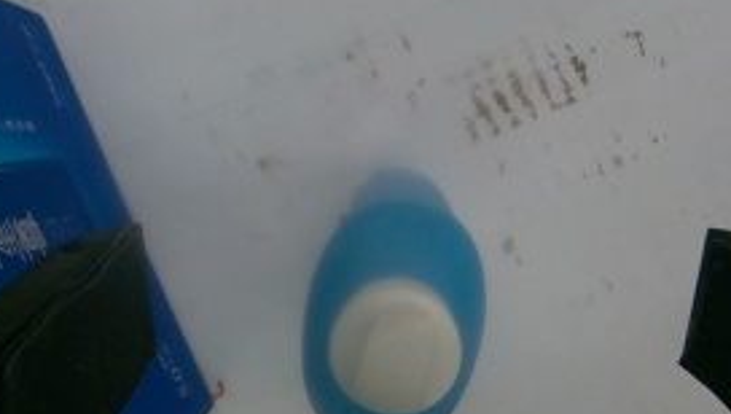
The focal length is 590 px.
How far away from the viewer does point (157, 243) sit, in cm? Answer in JSON. -> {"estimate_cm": 34}
How big is the depth gap between point (200, 286) and the blue bottle located at (396, 310), in cm? Answer in JSON. -> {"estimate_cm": 19}
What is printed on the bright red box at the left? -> The box is blue, not red; it has pale printing on it.
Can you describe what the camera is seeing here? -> The camera looks down at a pale surface marked with brown smudges and streaks. Various objects are in view, including a bottle near the bottom middle and a printed box at the left. Dark gripper fingers reach in from both sides.
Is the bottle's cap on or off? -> The cap is on the bottle.
What's the depth to point (358, 1), in cm? Answer in JSON. -> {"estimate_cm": 32}
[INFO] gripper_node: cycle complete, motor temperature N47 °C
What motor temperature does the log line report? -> N47 °C
